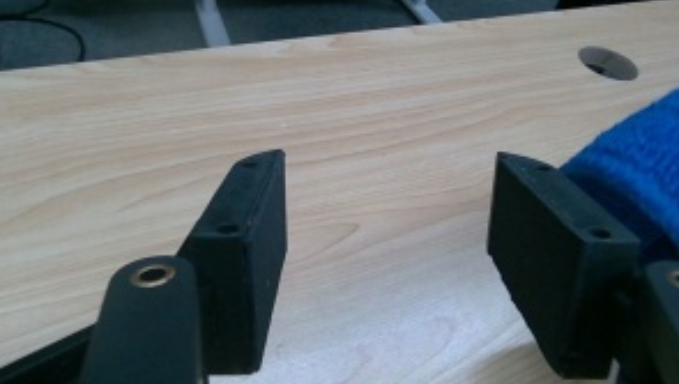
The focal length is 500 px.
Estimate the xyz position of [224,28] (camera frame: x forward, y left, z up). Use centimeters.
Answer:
(143.8, 33.8, 48.1)

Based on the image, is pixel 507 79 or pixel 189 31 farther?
pixel 189 31

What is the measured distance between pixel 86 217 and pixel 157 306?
197 mm

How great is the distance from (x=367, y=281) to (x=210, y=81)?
0.169 m

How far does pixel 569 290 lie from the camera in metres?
0.079

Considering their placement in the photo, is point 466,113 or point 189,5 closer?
point 466,113

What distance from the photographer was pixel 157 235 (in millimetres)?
235

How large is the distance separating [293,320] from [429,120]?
6.47 inches

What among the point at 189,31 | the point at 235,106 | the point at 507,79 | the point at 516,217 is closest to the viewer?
the point at 516,217

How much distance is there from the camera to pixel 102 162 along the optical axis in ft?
0.852

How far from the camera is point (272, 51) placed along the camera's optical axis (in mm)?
348

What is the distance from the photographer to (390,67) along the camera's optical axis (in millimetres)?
354

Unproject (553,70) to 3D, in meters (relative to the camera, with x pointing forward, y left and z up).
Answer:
(0.383, -0.167, 0.095)

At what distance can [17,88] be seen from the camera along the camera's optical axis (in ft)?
0.939

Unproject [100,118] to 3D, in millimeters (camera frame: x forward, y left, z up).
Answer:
(280, 136, 42)

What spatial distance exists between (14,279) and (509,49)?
1.193 feet

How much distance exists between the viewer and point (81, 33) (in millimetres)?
1388

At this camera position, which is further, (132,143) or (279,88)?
(279,88)

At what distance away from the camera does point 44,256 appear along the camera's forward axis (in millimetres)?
220

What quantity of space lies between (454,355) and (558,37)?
0.319 meters

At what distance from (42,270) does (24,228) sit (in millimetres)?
26

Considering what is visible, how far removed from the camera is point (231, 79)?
32.0cm

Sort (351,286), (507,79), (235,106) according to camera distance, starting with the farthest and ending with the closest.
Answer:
(507,79) → (235,106) → (351,286)
